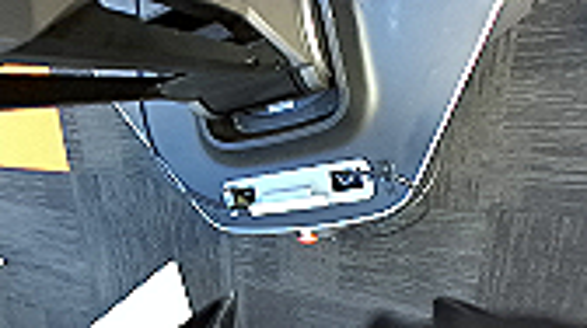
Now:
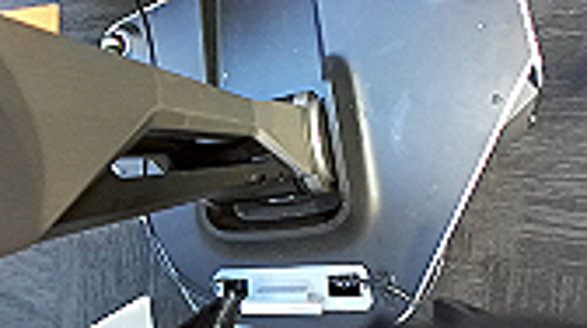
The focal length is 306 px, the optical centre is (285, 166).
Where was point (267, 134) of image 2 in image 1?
[257, 14]
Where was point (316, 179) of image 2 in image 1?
[312, 71]
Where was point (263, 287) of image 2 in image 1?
[270, 190]
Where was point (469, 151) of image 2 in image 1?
[469, 29]
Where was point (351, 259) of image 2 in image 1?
[351, 154]
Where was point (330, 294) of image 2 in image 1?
[333, 189]
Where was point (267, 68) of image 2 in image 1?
out of view
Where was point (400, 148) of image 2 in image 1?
[397, 36]
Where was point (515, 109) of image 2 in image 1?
out of view
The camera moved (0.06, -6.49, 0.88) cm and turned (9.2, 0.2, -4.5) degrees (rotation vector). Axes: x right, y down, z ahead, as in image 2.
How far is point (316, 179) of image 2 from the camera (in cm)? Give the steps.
In image 1: (312, 71)
Lens distortion: small
Without the rotation = (312, 71) rotated by (-9.2, -0.2, 4.5) degrees = (315, 125)
Disparity in y = 125 - 179 = -54 px
Pixels from centre = 125 - 166 = -41 px
Depth = (focal length * move down - pixels from centre * move ahead) / disparity = (306 * (-6.49) - (-41) * 0.88) / (-54) = (-1985.94 - (-36.08)) / (-54) = -1949.86 / (-54) = 36.1 cm
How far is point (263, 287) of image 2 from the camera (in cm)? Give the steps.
In image 1: (270, 190)
Lens distortion: small
Without the rotation = (270, 190) rotated by (-9.2, -0.2, 4.5) degrees = (265, 239)
Disparity in y = 239 - 287 = -48 px
Pixels from centre = 239 - 166 = 73 px
Depth = (focal length * move down - pixels from centre * move ahead) / disparity = (306 * (-6.49) - 73 * 0.88) / (-48) = (-1985.94 - 64.24) / (-48) = -2050.18 / (-48) = 42.7 cm
